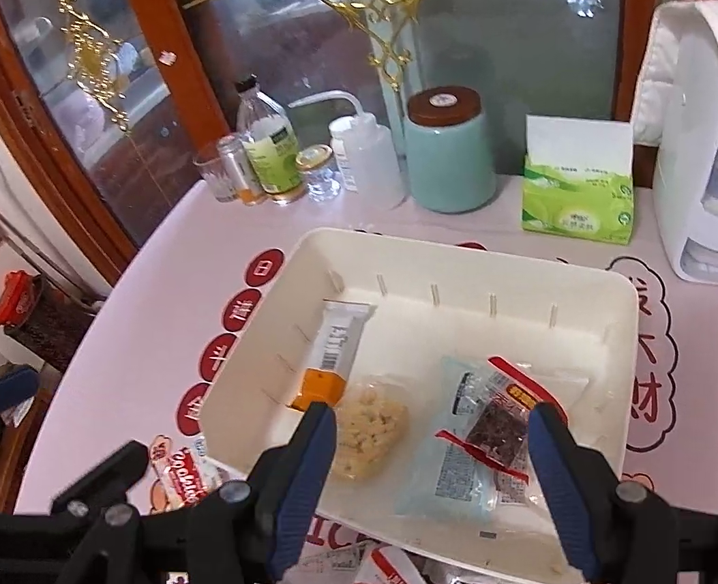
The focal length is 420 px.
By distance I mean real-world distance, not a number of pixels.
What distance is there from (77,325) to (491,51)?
1551 millimetres

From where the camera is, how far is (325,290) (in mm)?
444

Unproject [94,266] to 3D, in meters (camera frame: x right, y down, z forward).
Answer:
(-0.932, -0.091, 1.241)

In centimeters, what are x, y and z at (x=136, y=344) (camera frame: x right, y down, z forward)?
(-31.2, 6.9, 51.8)

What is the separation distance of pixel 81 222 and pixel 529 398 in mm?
1312

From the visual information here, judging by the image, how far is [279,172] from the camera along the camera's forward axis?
56.7cm

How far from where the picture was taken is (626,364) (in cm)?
25.1

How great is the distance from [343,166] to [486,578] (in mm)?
499

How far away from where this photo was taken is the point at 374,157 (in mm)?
487

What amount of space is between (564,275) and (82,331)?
5.220 feet

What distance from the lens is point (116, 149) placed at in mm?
849

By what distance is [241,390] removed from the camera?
0.353 m

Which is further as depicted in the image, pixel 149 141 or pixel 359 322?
pixel 149 141

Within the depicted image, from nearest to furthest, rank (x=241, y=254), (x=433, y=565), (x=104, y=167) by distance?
(x=433, y=565) < (x=241, y=254) < (x=104, y=167)

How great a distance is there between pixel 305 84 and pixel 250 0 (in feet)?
0.513

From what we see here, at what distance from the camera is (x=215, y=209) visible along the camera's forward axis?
0.663 meters

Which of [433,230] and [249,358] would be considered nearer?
[249,358]

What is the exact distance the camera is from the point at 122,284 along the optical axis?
617mm

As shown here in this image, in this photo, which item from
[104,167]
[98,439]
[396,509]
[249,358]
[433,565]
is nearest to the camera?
[433,565]

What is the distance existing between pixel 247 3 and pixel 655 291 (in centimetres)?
62.8

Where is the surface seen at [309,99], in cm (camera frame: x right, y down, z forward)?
(-7.9, -27.5, 55.3)

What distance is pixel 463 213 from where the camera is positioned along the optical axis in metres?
0.497

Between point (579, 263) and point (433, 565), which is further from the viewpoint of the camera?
point (579, 263)
